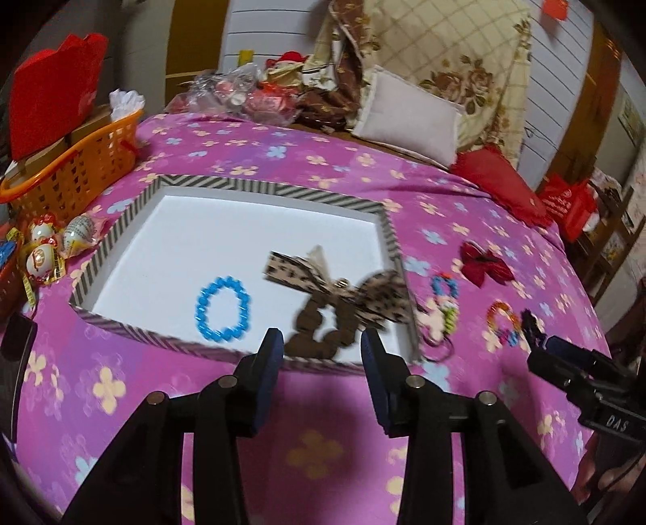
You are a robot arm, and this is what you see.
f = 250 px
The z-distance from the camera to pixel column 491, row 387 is 207 mm.
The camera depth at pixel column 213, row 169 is 386 mm.
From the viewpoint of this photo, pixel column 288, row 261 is 234 mm away.
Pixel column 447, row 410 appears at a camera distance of 60 mm.
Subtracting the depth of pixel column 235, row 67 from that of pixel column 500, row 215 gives -231 mm.
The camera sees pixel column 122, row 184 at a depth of 316 mm.
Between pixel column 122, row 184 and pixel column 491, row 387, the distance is 629 mm.
